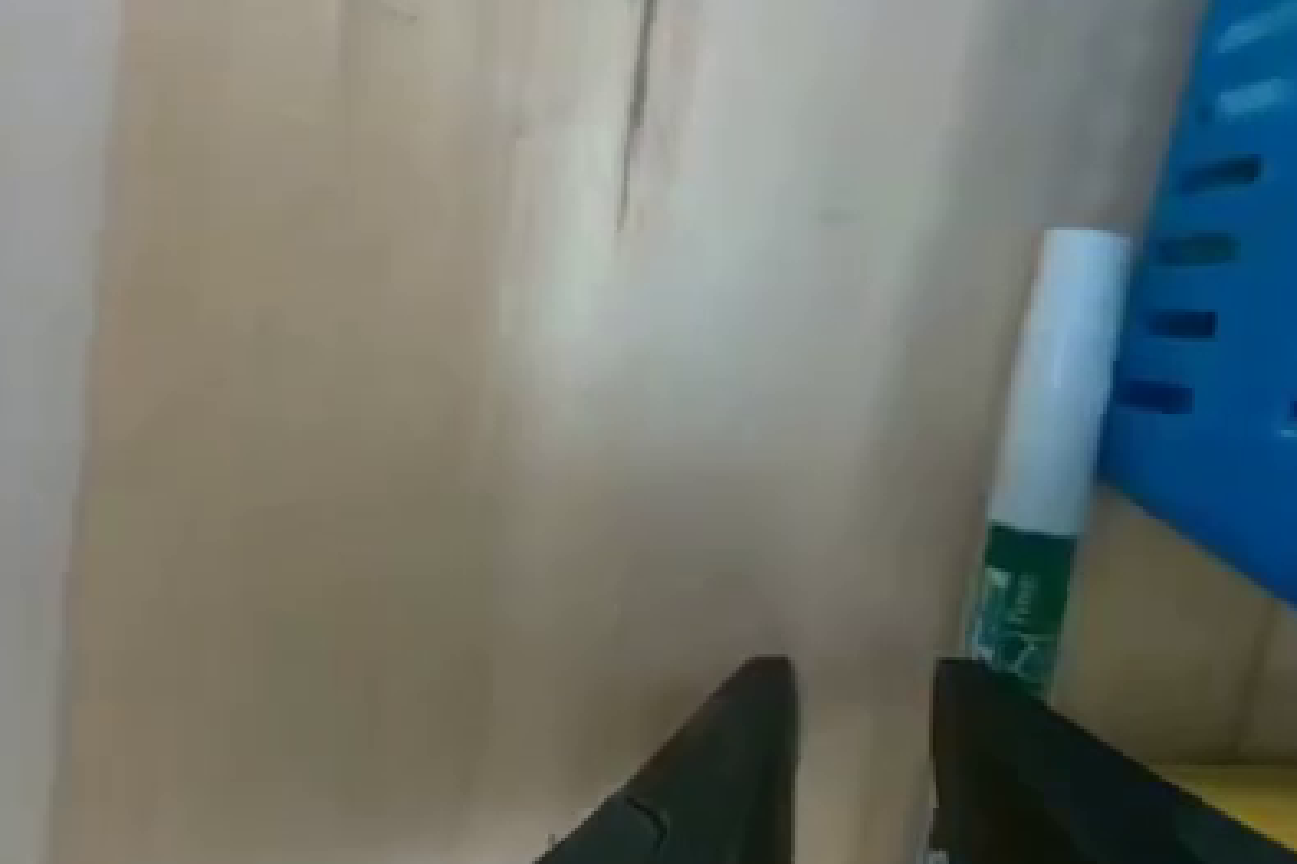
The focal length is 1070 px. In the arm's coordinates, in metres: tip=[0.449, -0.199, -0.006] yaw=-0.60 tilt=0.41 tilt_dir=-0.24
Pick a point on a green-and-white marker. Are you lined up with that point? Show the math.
Green-and-white marker: at (1016, 625)
Going straight down, the gripper lands at: (850, 684)
Offset right in the image ~ 0.015 m
Offset up in the image ~ 0.007 m
Image right, in the arm's axes = (cos(yaw), sin(yaw)) = (cos(-0.60), sin(-0.60)) = (0.825, -0.565)
Image up, in the arm's axes = (-sin(yaw), cos(yaw)) = (0.565, 0.825)
Move = offset right * image right + offset up * image up = 0.015 * (0.825, -0.565) + 0.007 * (0.565, 0.825) = (0.016, -0.003) m
Target = tip + move = (0.449, -0.199) + (0.016, -0.003) = (0.465, -0.202) m
Distance to move = sqrt(0.016**2 + (-0.003)**2) = 0.016 m
Lined up (within 0.02 m)? 0.016 < 0.02, so yes
